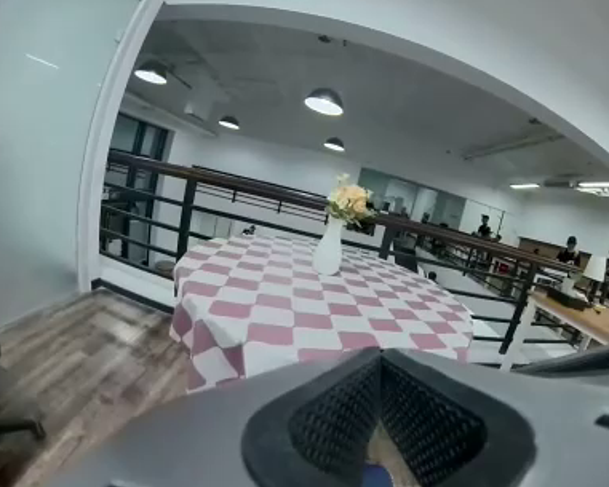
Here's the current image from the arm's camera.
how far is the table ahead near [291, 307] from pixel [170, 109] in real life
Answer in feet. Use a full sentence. The distance separating pixel [170, 109] and the table ahead near [291, 307] is roughly 18.3ft.
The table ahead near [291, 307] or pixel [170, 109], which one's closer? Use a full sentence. Comparing pixel [170, 109] and the table ahead near [291, 307], the smaller distance from the camera belongs to the table ahead near [291, 307].
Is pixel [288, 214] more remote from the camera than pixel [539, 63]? yes
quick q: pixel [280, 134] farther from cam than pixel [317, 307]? yes
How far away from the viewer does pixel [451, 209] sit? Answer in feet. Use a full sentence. From the lens, pixel [451, 209] is about 17.0ft away.
